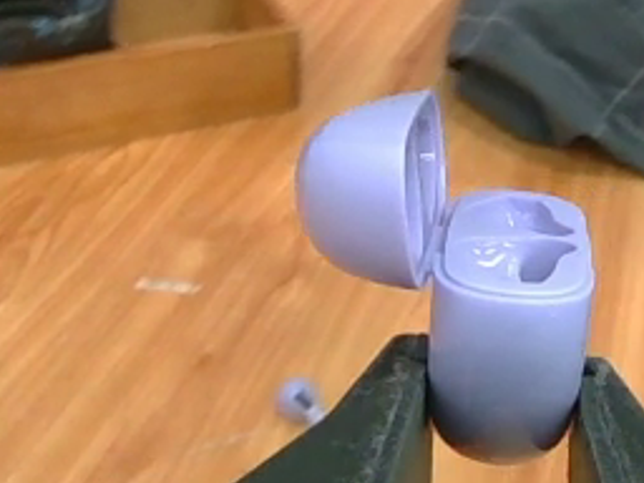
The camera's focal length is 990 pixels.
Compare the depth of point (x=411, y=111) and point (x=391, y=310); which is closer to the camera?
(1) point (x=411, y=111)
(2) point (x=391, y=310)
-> 1
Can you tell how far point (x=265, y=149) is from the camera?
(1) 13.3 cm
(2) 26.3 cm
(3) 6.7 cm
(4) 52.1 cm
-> 4
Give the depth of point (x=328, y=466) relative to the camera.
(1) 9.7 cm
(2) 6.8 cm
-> 1
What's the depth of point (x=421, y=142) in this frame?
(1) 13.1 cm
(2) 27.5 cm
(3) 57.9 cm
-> 1
